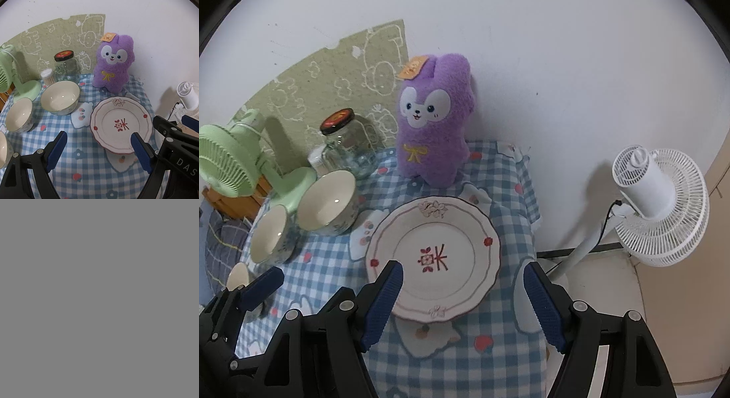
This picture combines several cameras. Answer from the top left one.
Quick one: the dark lid seen at (64,55) nearer the lens than the blue checked tablecloth seen at (82,168)? Yes or no? No
Please compute the straight-line distance between the blue checked tablecloth seen at (82,168) and the purple plush toy seen at (112,64). I need it in cm. Digits only. 31.7
Give the 3D distance separating the dark lid seen at (64,55) and point (98,105). I need it in cm. Digits only. 20.1
Looking at this photo, is the purple plush toy seen at (112,64) or point (119,153) farther from where the picture was taken? purple plush toy seen at (112,64)
Where along the depth axis is point (126,62), counting from the camera (cm)? Digits only. 28.8
Which would the camera see as farther away: point (82,140) or point (74,90)? point (74,90)
I need to know if point (145,168) is closer than 10 centimetres to the camera. Yes or no? Yes
Estimate how far from the lens point (98,105) is. I need it in cm. Digits only. 27.7
